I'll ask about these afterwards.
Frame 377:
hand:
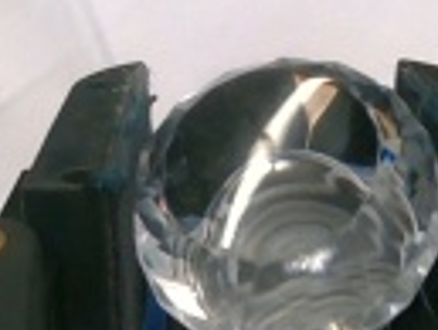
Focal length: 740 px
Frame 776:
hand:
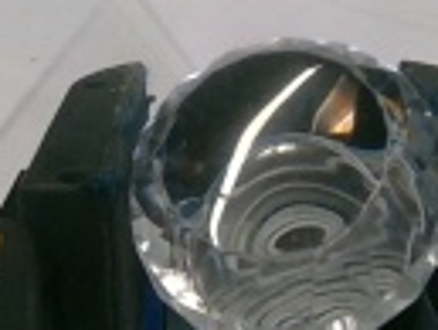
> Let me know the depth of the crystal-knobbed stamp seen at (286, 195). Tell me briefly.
Close to 91 mm.
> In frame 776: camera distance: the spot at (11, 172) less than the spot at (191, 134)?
No
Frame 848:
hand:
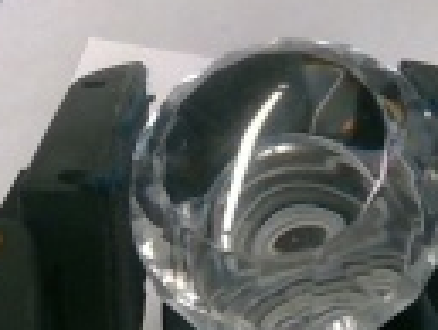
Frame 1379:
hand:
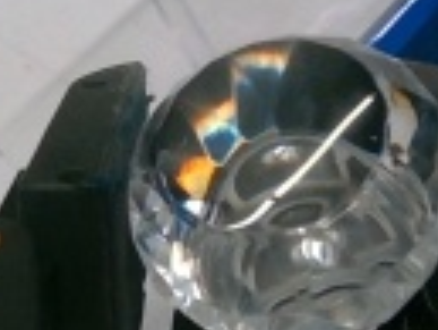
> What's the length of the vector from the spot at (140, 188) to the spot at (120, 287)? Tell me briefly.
Straight line: 12 mm.
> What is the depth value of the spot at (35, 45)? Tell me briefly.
Roughly 240 mm.
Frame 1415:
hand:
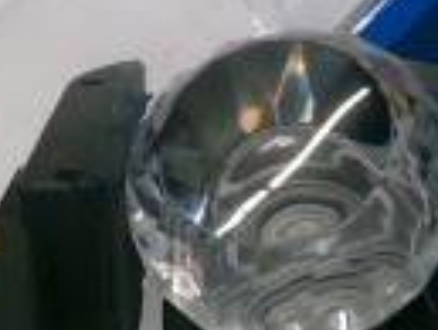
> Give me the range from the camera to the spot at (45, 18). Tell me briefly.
I'd say 177 mm.
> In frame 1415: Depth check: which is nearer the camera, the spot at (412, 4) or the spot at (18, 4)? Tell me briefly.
The closer one is the spot at (412, 4).
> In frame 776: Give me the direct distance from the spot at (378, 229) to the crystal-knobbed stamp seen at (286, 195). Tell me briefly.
Straight line: 12 mm.
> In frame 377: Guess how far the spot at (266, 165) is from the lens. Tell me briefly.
I'd say 91 mm.
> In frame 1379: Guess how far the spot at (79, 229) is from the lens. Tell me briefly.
That's 81 mm.
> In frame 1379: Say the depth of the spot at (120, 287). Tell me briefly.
Depth: 86 mm.
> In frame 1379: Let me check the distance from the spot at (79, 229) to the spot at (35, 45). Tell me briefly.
171 mm or so.
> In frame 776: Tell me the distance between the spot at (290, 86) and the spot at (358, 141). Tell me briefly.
It's about 11 mm.
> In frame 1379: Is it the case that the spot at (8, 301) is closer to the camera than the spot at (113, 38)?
Yes
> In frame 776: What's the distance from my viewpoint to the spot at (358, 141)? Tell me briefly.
Its depth is about 91 mm.
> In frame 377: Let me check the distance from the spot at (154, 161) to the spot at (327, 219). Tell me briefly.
My estimate is 22 mm.
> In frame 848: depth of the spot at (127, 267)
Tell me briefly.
It's 86 mm away.
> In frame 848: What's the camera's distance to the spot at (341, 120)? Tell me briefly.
About 87 mm.
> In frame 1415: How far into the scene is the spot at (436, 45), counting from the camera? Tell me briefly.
Estimated at 140 mm.
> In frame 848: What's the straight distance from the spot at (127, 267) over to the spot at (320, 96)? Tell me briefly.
Roughly 30 mm.
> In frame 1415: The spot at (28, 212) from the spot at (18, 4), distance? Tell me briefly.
112 mm
